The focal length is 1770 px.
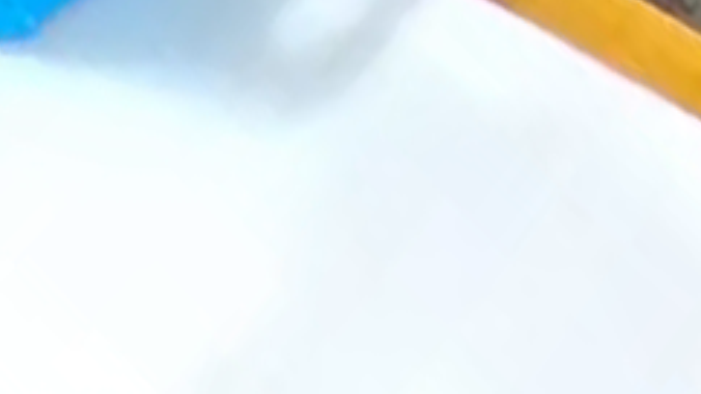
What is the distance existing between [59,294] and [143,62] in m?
0.070

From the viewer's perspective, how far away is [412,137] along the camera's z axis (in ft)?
1.526

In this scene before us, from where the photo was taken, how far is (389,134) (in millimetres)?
466

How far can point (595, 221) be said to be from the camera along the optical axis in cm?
45.4

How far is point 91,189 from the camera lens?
46.0 cm

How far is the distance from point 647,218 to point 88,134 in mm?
146

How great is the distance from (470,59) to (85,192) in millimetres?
107

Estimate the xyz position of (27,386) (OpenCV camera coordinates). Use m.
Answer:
(-0.078, 0.046, 0.434)

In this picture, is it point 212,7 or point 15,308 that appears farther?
point 212,7

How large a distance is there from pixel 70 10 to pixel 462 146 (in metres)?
0.113

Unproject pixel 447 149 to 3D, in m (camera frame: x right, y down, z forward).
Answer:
(0.025, -0.013, 0.463)

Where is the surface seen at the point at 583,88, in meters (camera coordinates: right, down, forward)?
(0.062, -0.029, 0.468)

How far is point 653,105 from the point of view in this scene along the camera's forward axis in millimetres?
462

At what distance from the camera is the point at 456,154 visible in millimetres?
462

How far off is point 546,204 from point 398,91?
5.0 cm

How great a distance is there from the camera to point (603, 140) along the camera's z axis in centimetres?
46.0

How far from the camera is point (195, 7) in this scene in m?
0.488

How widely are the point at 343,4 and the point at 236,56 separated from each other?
34 millimetres

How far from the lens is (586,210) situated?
455 millimetres
